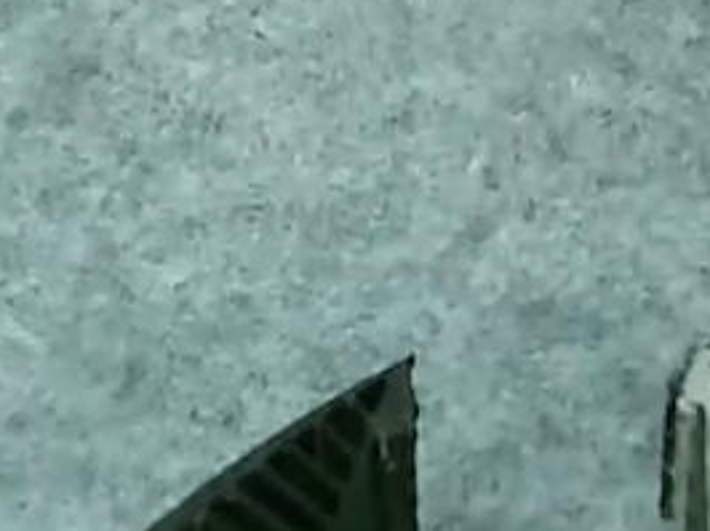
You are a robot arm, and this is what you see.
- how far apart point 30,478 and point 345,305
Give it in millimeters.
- 40 mm
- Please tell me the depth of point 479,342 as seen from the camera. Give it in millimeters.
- 128 mm
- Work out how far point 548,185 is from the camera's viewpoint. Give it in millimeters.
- 126 mm
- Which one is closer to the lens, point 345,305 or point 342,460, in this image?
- point 342,460
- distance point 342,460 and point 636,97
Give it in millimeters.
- 49 mm
